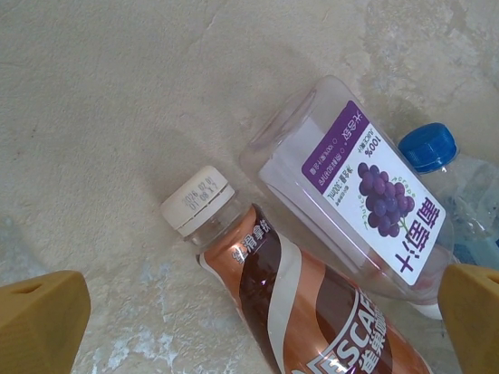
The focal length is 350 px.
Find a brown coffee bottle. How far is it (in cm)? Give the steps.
Position in the image: (306, 302)
Edge pixels: (250, 328), (323, 264)
Span in pixels = √((323 − 250)² + (328 − 264)²) = 97 px
Physical span ≈ 4.4 cm
Depth = focal length × physical span ÷ span in pixels = 350 × 4.4 ÷ 97 = 15.9 cm
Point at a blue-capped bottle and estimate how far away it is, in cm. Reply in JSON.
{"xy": [478, 211], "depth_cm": 21.1}
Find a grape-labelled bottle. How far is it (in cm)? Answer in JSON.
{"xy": [360, 188], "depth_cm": 18.1}
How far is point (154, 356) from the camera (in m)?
0.16
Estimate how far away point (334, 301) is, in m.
0.15
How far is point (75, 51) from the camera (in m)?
0.16
